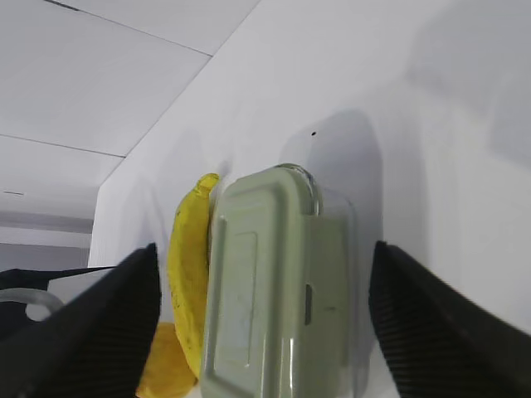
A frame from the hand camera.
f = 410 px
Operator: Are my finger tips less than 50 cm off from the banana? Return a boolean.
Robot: True
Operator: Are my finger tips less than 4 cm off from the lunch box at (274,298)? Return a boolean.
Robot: False
